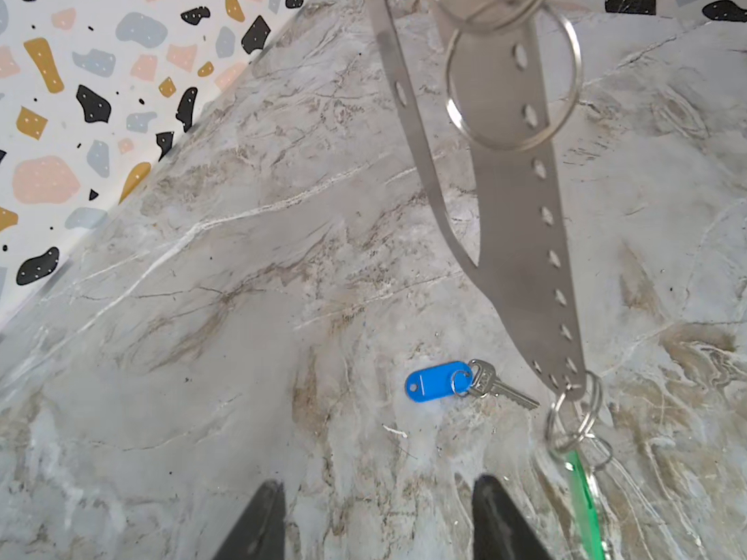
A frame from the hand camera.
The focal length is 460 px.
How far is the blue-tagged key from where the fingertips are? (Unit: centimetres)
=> 24.4 cm in a straight line.
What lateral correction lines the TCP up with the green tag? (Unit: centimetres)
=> I'd say 12.6 cm to the right.
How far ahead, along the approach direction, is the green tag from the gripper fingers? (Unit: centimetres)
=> About 12.1 cm along the axis.
